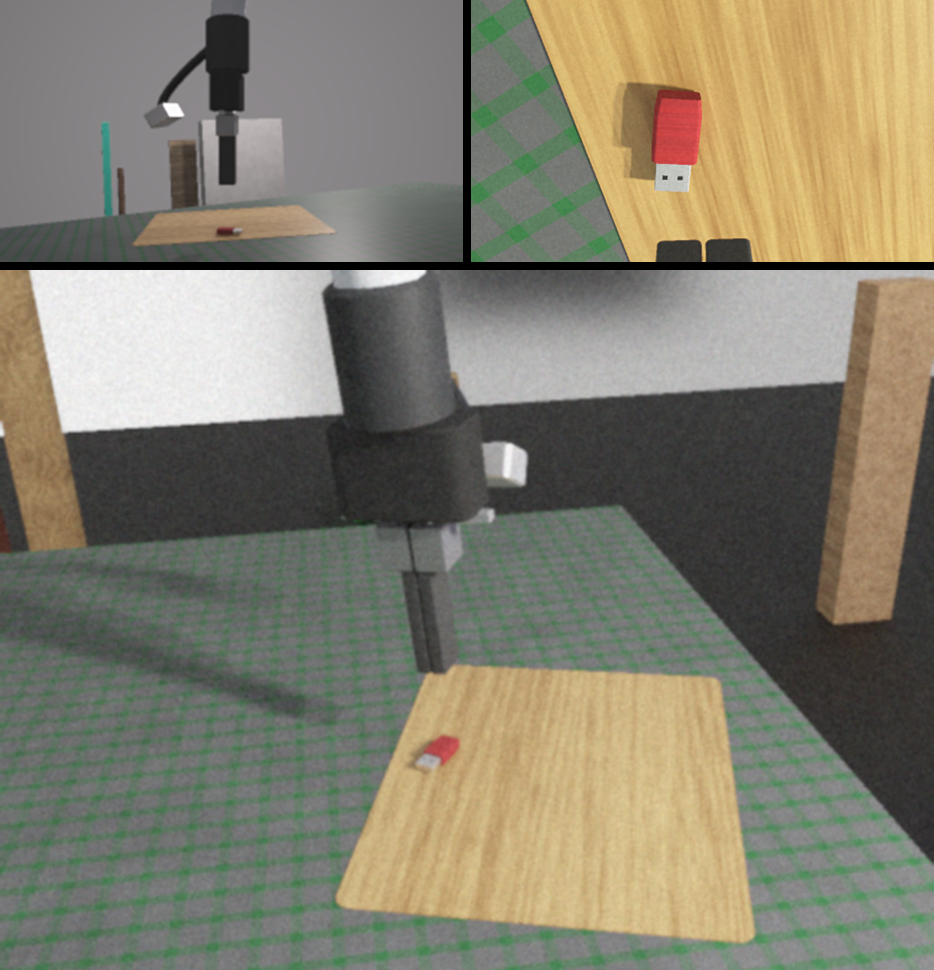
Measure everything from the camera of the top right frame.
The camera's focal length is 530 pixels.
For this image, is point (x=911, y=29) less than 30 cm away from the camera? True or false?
true
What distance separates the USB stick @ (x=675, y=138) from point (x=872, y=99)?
7.0 cm
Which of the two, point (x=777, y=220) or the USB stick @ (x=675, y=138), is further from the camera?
point (x=777, y=220)
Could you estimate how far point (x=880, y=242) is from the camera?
21.2 cm
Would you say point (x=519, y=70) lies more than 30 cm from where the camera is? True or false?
false
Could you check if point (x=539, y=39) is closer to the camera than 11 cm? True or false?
false
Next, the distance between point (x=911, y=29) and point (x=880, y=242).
8.8 cm
